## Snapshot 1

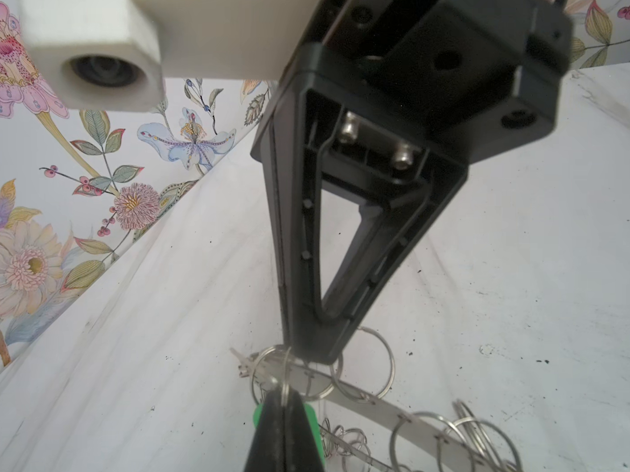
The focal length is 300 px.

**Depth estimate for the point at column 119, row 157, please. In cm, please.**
50.2

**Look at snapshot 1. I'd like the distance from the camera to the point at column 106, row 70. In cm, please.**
8.3

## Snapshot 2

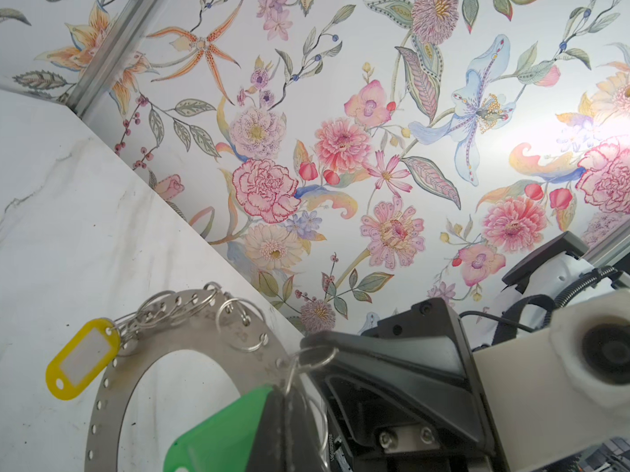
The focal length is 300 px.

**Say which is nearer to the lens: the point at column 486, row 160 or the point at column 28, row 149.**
point at column 28, row 149

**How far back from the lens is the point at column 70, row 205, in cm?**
36.6

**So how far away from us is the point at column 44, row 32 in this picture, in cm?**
46.3

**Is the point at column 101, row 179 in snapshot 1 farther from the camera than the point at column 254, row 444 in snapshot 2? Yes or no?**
Yes.

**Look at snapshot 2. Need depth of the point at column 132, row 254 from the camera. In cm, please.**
39.5

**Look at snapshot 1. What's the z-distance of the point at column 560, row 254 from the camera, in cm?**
27.9

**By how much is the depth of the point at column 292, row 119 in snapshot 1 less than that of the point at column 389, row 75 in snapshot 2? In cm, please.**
55.1

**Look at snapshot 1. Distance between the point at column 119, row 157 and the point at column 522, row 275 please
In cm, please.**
59.3

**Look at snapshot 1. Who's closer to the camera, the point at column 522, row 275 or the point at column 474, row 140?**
point at column 474, row 140

